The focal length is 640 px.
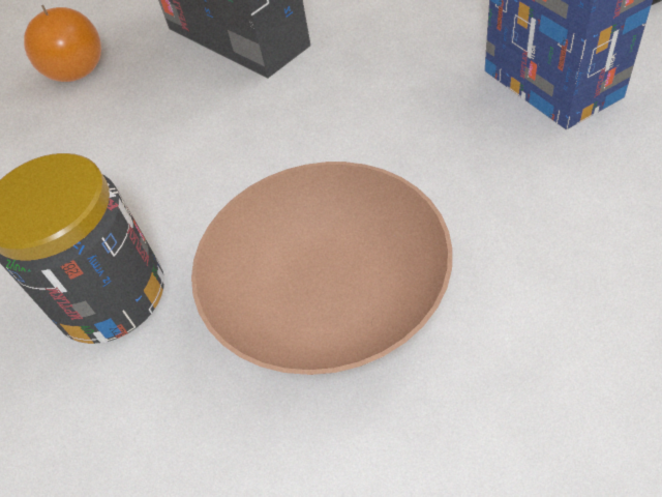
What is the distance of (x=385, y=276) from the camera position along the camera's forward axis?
446 mm

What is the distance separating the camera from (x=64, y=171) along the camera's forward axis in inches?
15.52

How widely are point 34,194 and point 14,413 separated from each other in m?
0.153

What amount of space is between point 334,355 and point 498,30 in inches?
12.01

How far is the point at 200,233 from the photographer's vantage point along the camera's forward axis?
499 millimetres

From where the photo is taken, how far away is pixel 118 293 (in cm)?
41.4

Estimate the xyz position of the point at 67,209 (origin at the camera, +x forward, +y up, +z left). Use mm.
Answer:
(373, 23, 156)

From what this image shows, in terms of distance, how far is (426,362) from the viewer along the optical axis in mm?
407

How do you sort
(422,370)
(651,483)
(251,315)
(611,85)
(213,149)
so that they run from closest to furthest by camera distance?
(651,483) → (422,370) → (251,315) → (611,85) → (213,149)

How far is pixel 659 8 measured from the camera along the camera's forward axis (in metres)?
0.593

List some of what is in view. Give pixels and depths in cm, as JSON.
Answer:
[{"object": "bowl", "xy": [322, 267], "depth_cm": 45.8}, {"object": "jar", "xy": [72, 246], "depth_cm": 37.5}]

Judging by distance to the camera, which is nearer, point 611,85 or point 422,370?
point 422,370

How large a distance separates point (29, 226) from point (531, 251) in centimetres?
32.7

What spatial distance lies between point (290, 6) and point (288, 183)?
0.682ft

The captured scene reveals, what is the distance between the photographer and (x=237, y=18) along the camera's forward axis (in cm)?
57.4

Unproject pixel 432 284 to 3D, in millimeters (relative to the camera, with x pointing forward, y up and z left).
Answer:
(408, -23, -64)

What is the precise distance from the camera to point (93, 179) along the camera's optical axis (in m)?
0.386

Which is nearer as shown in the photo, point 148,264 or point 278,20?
point 148,264
